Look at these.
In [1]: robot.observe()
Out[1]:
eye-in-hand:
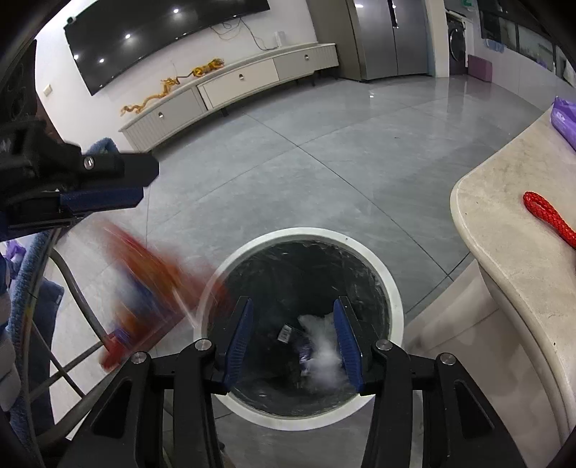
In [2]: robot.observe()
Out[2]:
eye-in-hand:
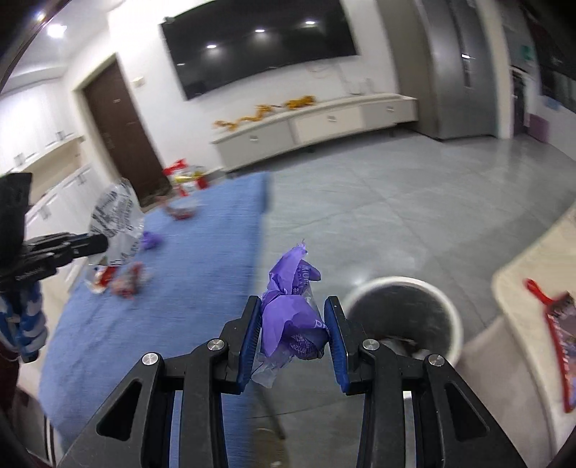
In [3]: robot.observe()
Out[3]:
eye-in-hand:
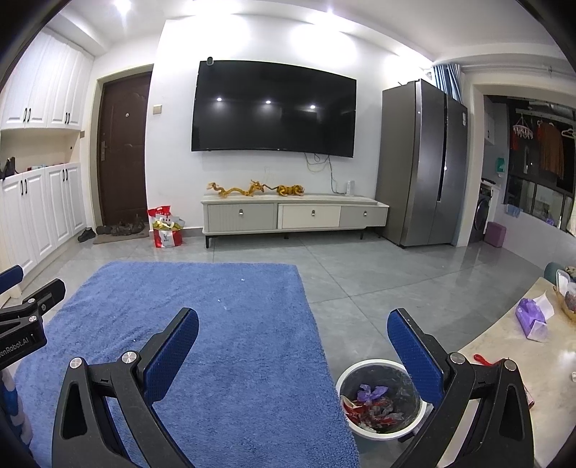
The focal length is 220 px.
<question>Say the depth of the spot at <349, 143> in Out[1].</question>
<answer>86.1 cm</answer>
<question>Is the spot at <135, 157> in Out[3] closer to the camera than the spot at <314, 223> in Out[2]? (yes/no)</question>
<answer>no</answer>
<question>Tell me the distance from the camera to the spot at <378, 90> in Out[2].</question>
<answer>164.4 cm</answer>
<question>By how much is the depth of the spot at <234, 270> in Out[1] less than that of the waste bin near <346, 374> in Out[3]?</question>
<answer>18.8 cm</answer>
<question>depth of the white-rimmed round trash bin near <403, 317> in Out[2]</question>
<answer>45.5 cm</answer>
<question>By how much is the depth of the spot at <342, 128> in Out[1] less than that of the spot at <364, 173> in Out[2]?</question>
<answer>36.3 cm</answer>
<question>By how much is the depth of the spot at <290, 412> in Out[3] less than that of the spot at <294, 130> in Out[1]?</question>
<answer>81.6 cm</answer>
